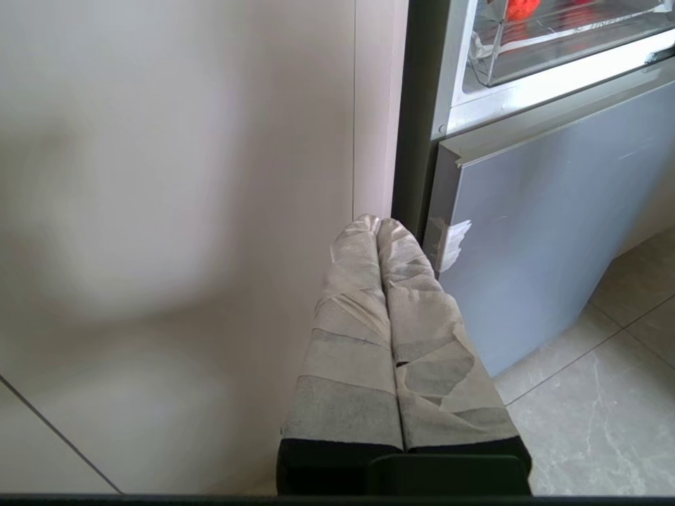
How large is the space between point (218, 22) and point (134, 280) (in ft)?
0.855

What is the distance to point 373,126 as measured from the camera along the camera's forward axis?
535 millimetres

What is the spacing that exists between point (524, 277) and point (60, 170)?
758 mm

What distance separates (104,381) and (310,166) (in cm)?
34.6

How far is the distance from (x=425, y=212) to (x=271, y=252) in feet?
0.751

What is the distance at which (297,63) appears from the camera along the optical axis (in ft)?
1.414

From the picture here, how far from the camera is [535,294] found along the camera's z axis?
0.945 metres

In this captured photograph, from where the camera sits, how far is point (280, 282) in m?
0.606

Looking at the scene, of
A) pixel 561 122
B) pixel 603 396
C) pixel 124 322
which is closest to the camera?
pixel 124 322

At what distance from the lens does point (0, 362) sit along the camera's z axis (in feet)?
1.422

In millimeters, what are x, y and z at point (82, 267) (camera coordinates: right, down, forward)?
(-239, 14, 426)

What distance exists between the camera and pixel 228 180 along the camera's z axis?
463mm

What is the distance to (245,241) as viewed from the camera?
52.5 centimetres

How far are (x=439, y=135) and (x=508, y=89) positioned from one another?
4.58 inches

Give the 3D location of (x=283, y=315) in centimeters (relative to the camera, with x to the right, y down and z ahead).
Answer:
(-7.8, 9.0, 65.4)

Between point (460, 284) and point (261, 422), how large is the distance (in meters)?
0.424

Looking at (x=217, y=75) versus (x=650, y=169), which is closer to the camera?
(x=217, y=75)

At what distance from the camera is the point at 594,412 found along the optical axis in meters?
1.143

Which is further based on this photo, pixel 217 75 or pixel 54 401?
pixel 54 401

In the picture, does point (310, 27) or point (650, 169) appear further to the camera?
point (650, 169)

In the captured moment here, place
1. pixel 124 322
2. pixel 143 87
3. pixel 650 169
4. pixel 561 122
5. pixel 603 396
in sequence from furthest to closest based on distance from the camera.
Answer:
pixel 603 396 → pixel 650 169 → pixel 561 122 → pixel 124 322 → pixel 143 87

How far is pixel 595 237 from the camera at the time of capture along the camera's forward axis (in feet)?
3.041

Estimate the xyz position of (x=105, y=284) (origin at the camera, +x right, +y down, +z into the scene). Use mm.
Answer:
(-231, 32, 451)
